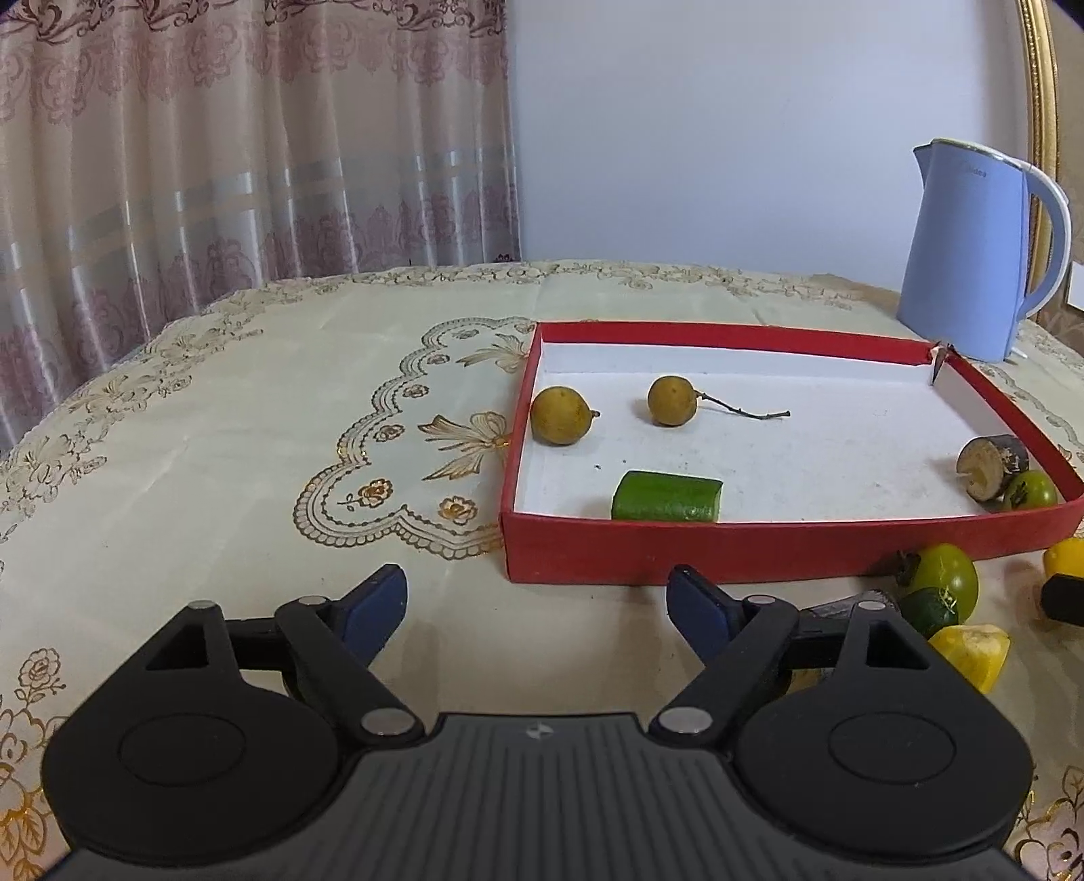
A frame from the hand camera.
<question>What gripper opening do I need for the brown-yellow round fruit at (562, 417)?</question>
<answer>0.030 metres</answer>
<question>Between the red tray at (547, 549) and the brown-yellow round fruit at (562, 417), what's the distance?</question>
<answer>0.089 metres</answer>
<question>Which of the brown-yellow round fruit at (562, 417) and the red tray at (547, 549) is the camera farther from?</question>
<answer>the brown-yellow round fruit</answer>
